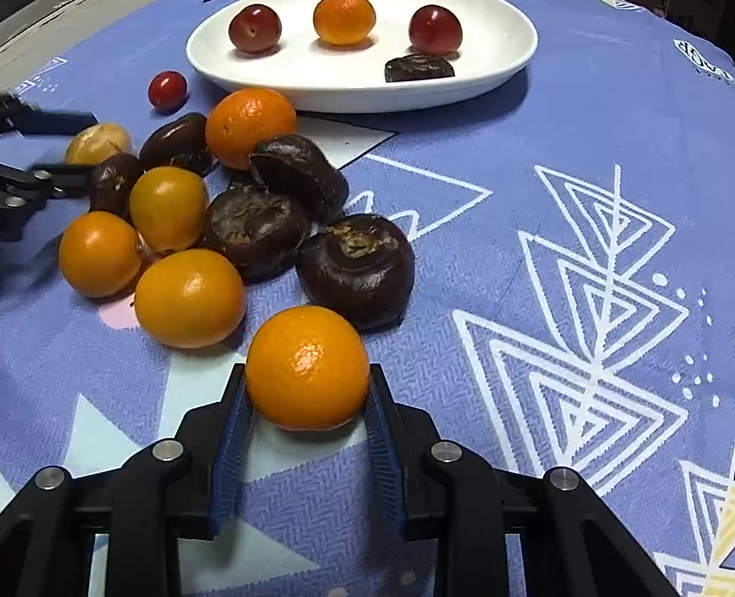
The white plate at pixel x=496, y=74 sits 180 mm from the camera.
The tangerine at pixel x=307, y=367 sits 101 mm from the camera.
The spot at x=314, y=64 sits 243 mm from the camera.
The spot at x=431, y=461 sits 78 mm from the camera.
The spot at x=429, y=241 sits 164 mm from the camera.
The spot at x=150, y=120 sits 228 mm from the camera.
